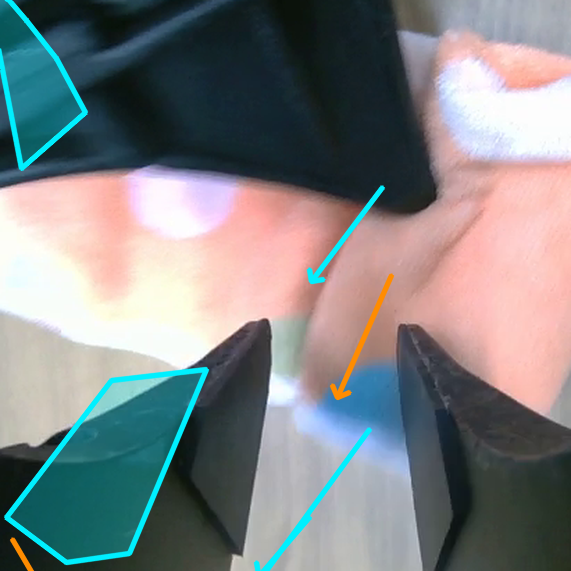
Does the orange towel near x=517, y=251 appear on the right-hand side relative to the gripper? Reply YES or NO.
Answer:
YES
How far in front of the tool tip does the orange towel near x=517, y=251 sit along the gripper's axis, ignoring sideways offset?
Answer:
Approximately 1.4 cm
